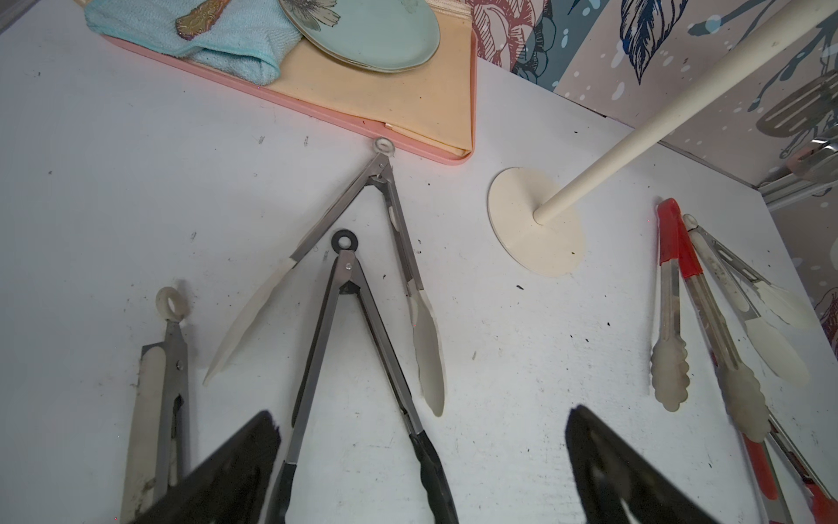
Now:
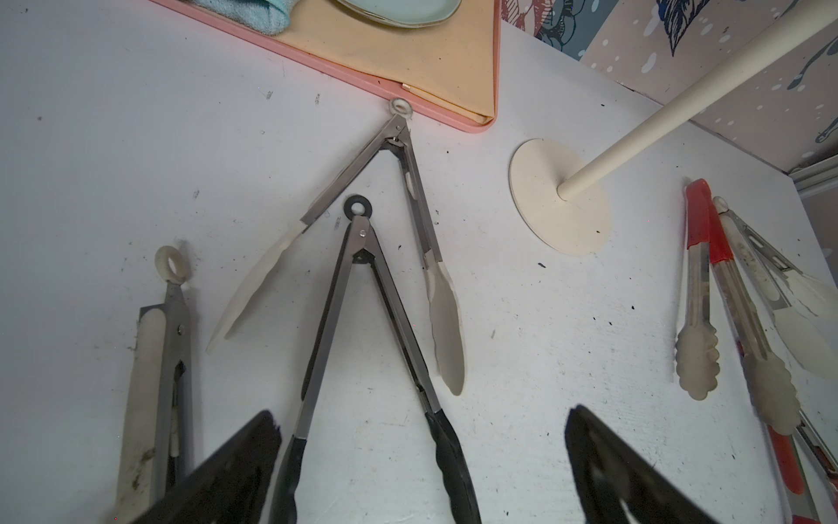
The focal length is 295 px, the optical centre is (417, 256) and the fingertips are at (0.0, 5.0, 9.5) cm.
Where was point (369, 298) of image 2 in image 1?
[355, 327]
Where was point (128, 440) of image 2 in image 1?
[130, 471]
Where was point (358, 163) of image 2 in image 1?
[344, 200]
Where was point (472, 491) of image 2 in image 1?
[453, 509]
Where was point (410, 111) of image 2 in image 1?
[392, 149]
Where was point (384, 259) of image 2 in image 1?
[369, 290]
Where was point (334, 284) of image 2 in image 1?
[322, 316]
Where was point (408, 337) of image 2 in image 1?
[391, 363]
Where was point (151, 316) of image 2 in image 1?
[152, 353]
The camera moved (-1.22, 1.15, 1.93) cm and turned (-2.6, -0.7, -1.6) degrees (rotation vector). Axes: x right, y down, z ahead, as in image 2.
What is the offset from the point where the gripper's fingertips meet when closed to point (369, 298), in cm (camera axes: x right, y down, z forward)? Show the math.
Match in image 1: (355, 327)
Lens distortion: small, but non-square pixels can throw off triangulation
Depth ≈ 22.9 cm
Right of the camera ≈ -3.7 cm
Down from the camera ≈ 3.1 cm
Offset = (right, down, depth) - fingertips = (-3.7, 3.1, 22.9) - (0.0, 5.0, 9.5) = (-3.7, -1.9, 13.4) cm
Between the fingers? no
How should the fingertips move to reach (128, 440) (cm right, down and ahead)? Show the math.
Match in image 1: (130, 471)
Lens distortion: small
Corrected for the turn = (130, 471) rotated by (2.6, 0.7, 1.6) degrees = (140, 441)
Disparity in x = 140 - 128 = 12 px
Pixels from centre = 140 - 417 = -277 px
Depth = (focal length · move right - pixels from centre · move ahead) / disparity = (295 · (-1.22) - (-277) · 1.93) / 12 = (-359.9 - (-534.61)) / 12 = 174.71 / 12 = 14.6 cm
Right of the camera ≈ -14.4 cm
Down from the camera ≈ 8.6 cm
Offset = (right, down, depth) - fingertips = (-14.4, 8.6, 14.6) - (0.0, 5.0, 9.5) = (-14.4, 3.6, 5.1) cm
Between the fingers? no
